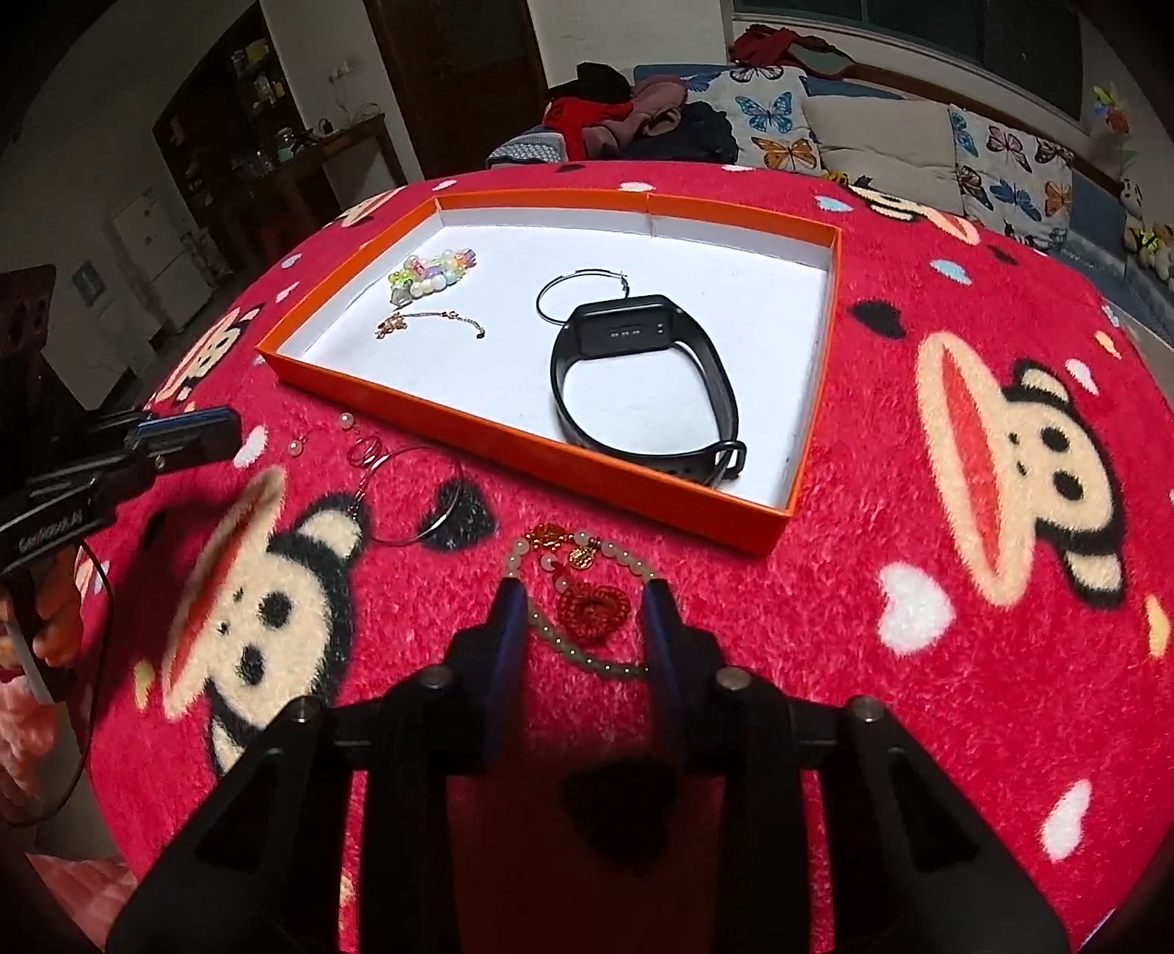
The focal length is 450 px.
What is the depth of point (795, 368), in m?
0.17
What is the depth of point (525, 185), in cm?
36.4
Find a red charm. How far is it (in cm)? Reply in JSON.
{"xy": [593, 614], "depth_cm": 13.2}
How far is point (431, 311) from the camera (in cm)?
24.0
